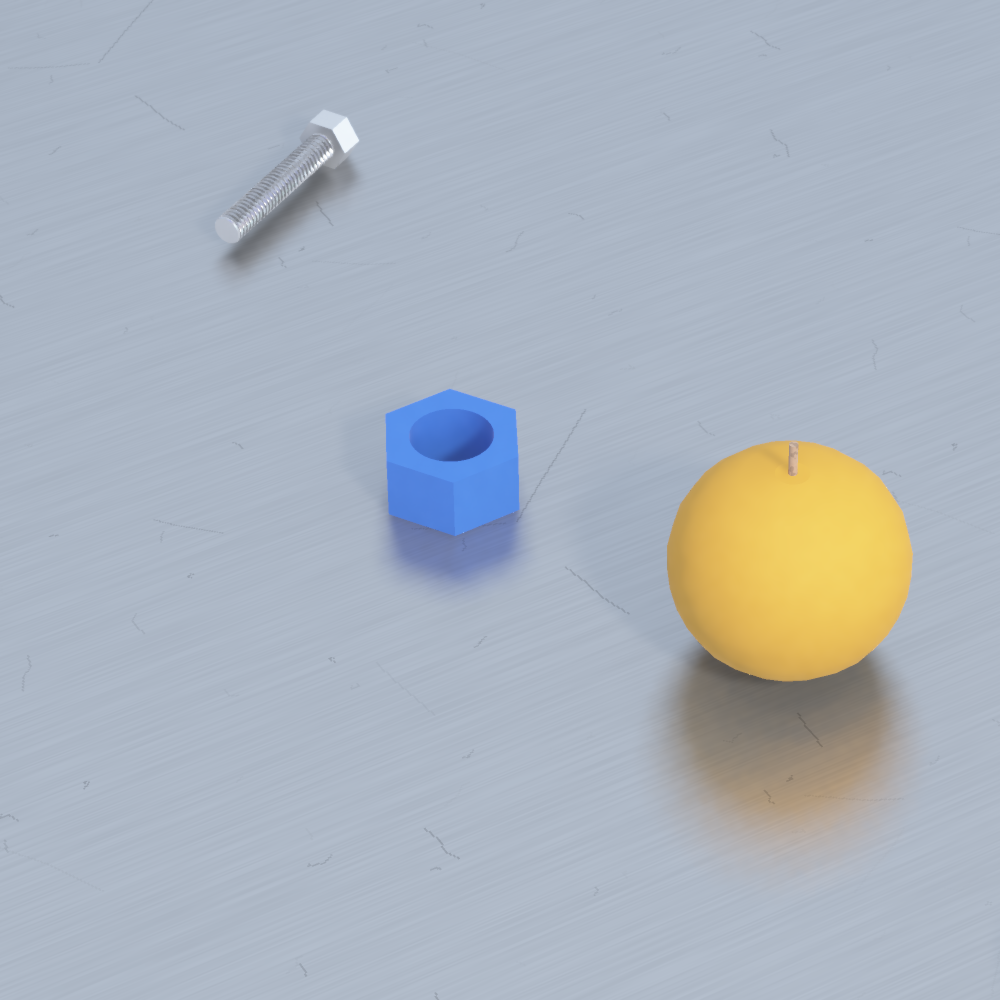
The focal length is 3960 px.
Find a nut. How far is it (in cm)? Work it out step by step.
Position in the image: (452, 462)
Opposite edges: (386, 462), (518, 462)
Size in the image = 518 - 386 = 132 px
True size ~ 3.8 cm
Distance = focal length * true size / size in the image = 3960 * 3.8 / 132 = 114.0 cm
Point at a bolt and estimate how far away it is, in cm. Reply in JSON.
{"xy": [314, 152], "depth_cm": 129.3}
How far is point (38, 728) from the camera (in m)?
1.097
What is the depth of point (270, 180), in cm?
128.0
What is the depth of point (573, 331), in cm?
123.4
